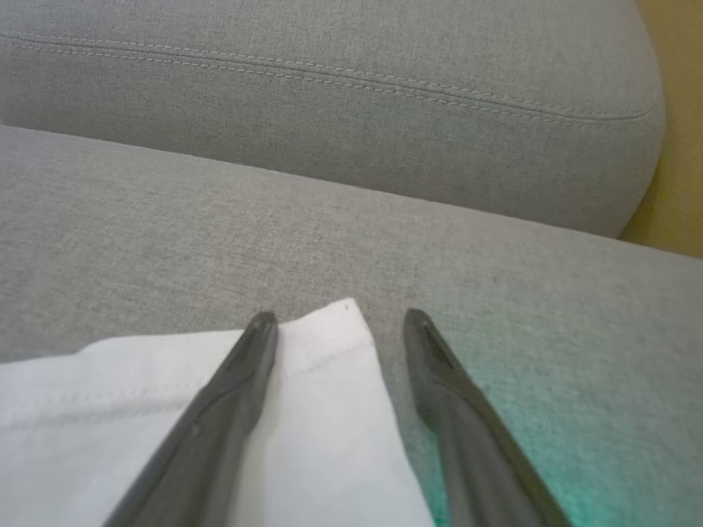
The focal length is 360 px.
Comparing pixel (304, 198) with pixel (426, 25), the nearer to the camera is pixel (304, 198).
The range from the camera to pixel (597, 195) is 24.3 cm.
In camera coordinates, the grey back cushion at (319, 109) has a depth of 22.3 cm.
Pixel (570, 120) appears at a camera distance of 23.5 cm.
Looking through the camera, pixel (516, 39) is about 23.8 cm away.
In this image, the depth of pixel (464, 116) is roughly 22.8 cm.
